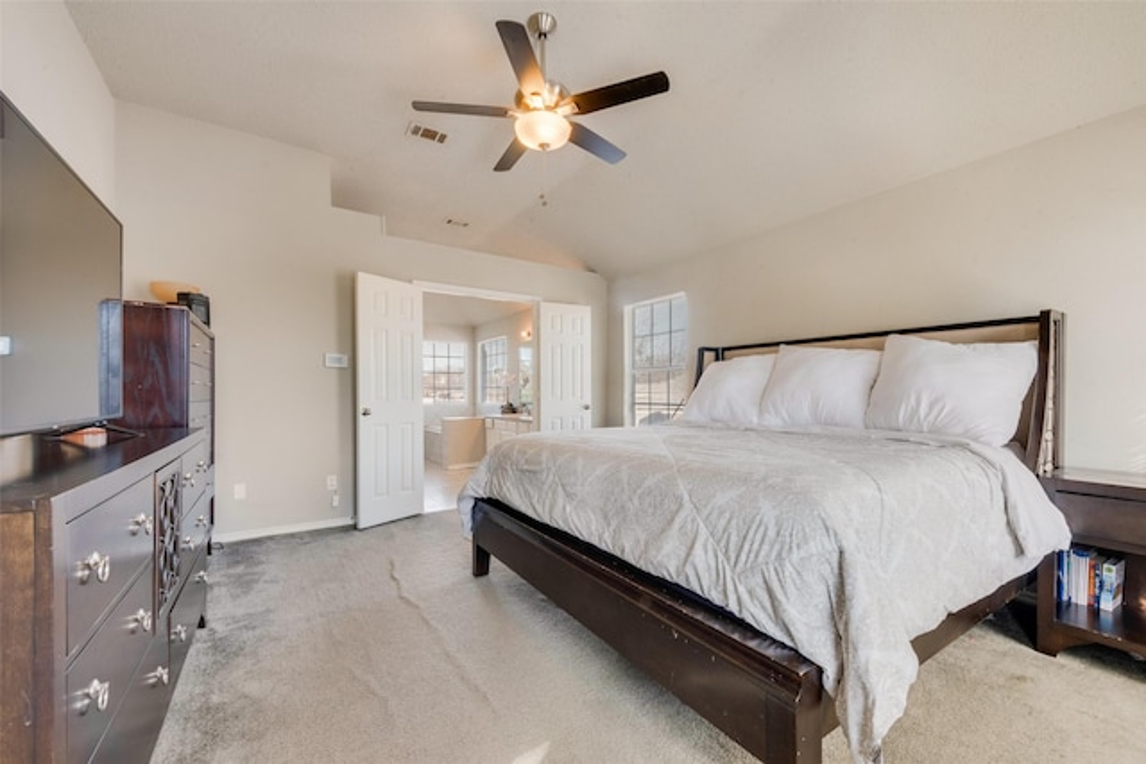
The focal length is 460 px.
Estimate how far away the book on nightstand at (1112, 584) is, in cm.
190.2
